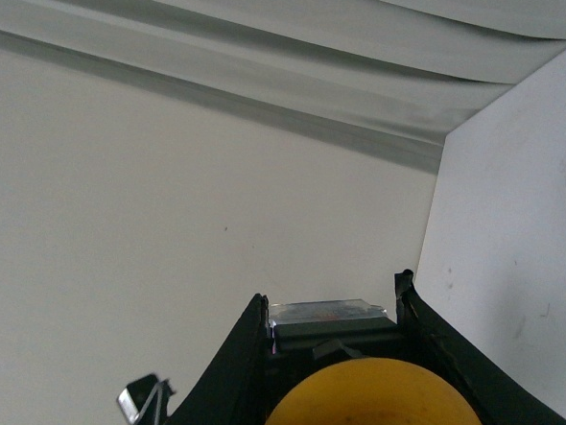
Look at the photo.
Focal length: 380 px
camera to pixel (268, 183) distance pls
A: 81.5 cm B: 22.4 cm C: 42.7 cm D: 11.7 cm
A
Which is the far one, pixel (525, 54) or pixel (54, 14)?
A: pixel (54, 14) B: pixel (525, 54)
A
I want to know how far pixel (248, 213) is from the camera.
A: 81.1 cm B: 116.2 cm
A
Calculate the distance from pixel (184, 111) to pixel (54, 14).
A: 27.2 cm B: 14.9 cm
A
Along the camera's optical axis, how much farther is pixel (184, 111) than pixel (245, 346)?
A: 299.6 cm B: 73.2 cm C: 187.3 cm D: 117.1 cm
B
What's the camera's distance to pixel (209, 221)?
A: 160.5 cm B: 80.6 cm
B
Calculate the distance from pixel (268, 183) to pixel (525, 54).
A: 49.7 cm B: 23.8 cm
A
